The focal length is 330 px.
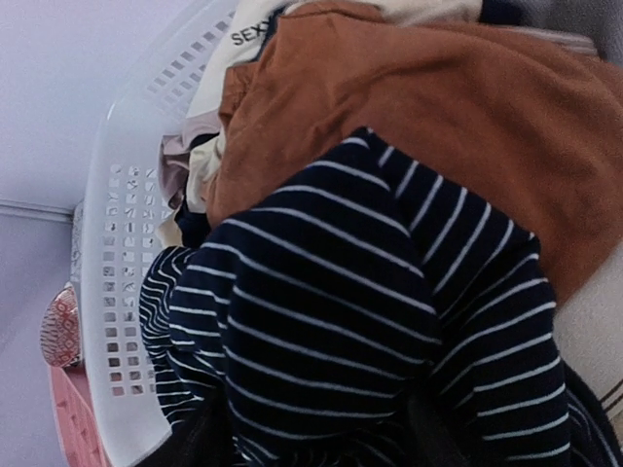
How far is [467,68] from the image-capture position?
75 millimetres

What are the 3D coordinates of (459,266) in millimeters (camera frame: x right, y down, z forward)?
(32, 8, 68)

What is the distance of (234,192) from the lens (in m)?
0.131

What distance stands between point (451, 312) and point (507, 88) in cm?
5.8

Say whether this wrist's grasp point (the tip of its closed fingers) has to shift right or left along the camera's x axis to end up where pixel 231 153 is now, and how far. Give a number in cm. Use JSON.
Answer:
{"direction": "left", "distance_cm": 3.6}

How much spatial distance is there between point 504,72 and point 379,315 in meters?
0.069

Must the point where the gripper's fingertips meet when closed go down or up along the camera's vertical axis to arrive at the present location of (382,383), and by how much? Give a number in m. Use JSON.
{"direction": "up", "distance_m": 0.019}

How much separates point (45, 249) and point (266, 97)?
76.6 cm

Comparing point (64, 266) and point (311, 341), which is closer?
point (311, 341)

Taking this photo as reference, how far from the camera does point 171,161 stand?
0.707 feet

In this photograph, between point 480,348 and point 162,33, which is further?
point 162,33

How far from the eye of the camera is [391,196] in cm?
6.8

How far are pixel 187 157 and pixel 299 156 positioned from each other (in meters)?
0.125

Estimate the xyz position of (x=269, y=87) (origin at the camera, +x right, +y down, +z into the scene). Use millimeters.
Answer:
(-18, -59, 127)

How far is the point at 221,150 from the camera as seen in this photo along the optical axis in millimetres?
167

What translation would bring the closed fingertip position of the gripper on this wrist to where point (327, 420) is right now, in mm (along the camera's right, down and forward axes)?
(2, -10, -28)

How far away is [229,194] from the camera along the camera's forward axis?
0.132m

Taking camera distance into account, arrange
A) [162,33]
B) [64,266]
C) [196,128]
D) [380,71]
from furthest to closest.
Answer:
[64,266] > [196,128] > [162,33] > [380,71]

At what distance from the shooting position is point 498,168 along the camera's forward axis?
2.90 inches

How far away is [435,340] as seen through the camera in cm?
6.6

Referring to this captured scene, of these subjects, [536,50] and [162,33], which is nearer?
[536,50]

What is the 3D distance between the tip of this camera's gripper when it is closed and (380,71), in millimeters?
104

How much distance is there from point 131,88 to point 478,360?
23.6 centimetres

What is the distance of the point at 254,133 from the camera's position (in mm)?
128

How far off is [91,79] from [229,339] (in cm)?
27.3

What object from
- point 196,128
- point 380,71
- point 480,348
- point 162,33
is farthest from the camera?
point 196,128

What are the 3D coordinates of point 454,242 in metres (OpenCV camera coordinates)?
(0.031, 0.002, 0.069)
